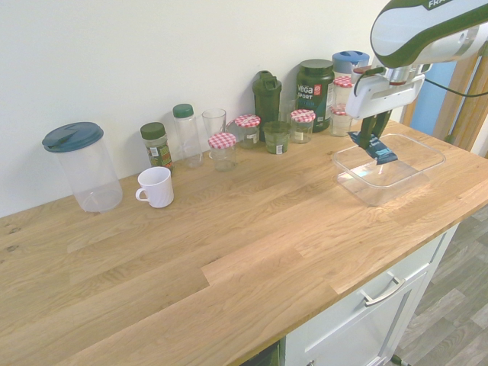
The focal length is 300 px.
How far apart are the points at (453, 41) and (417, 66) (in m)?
0.126
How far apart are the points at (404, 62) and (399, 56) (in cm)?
1.4
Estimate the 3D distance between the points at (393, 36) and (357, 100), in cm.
16.0
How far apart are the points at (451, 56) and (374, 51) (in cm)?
12.1
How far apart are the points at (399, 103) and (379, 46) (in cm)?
23.7
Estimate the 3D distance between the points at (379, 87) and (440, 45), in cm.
14.7
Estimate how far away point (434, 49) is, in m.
0.452
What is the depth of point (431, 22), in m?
0.397
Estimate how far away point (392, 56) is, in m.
0.458
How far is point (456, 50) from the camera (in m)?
0.465
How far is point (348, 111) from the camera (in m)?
0.620
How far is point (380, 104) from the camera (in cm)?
62.6
